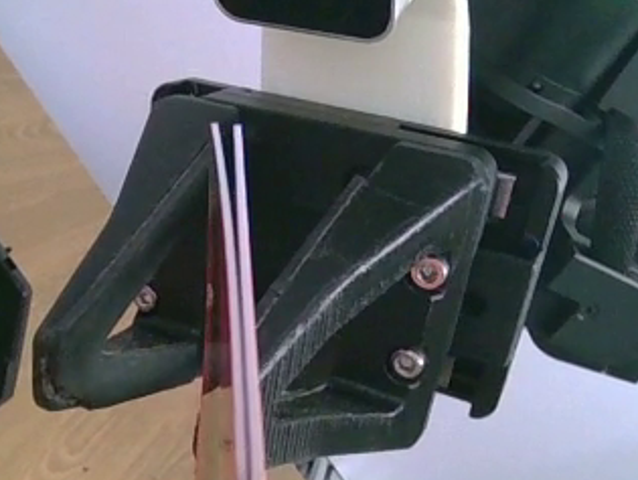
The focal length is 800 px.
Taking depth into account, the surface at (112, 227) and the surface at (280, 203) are 4.6 centimeters apart.
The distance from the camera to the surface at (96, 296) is 13.0 centimeters.
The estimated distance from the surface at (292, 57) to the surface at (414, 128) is 3.5 centimeters.
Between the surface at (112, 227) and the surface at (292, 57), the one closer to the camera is the surface at (112, 227).
